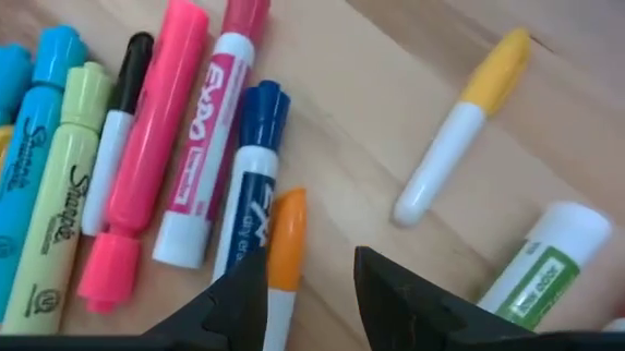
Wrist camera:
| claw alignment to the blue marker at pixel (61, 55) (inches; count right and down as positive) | [-4.0, -2.4] |
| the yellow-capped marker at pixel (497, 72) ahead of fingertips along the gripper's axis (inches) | 1.9 |
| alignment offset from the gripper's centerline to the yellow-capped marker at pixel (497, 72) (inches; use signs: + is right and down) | [3.0, -2.1] |
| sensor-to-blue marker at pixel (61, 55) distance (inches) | 5.9 |
